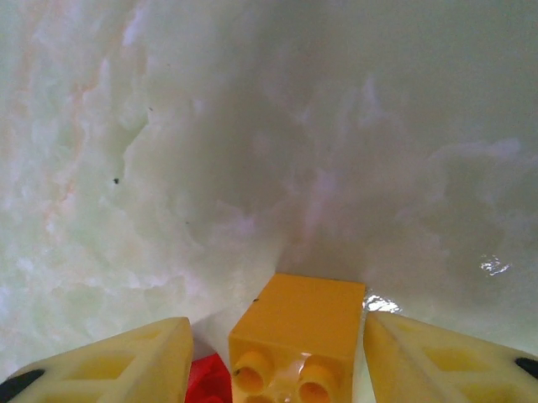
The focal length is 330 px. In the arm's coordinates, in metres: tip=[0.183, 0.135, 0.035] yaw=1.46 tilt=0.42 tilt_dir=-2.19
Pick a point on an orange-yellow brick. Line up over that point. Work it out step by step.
Orange-yellow brick: pixel (294, 340)
Spot straight below the gripper: (277, 330)
Gap right in the picture ≈ 0.008 m
Gap up in the picture ≈ 0.004 m
Picture right, in the arm's axes = (cos(yaw), sin(yaw)) = (cos(1.46), sin(1.46)) = (0.111, 0.994)
Picture up, in the arm's axes = (-sin(yaw), cos(yaw)) = (-0.994, 0.111)
Move = gap right * picture right + gap up * picture up = 0.008 * (0.111, 0.994) + 0.004 * (-0.994, 0.111) = (-0.003, 0.008) m
Goal = tip + move = (0.183, 0.135) + (-0.003, 0.008) = (0.180, 0.143) m
Length of the move = sqrt((-0.003)^2 + 0.008^2) = 0.009 m
Already lined up (within 0.02 m)? 0.009 < 0.02, so yes
